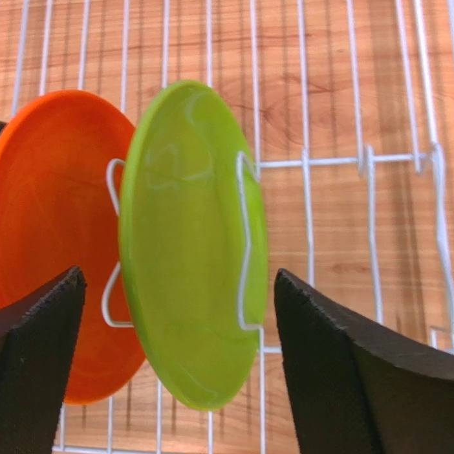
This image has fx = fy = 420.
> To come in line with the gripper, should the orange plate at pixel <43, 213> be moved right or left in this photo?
Right.
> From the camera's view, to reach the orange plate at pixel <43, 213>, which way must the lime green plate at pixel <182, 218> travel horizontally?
Left.
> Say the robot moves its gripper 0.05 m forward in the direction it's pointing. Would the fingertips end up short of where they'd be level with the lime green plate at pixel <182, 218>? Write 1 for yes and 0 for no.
0
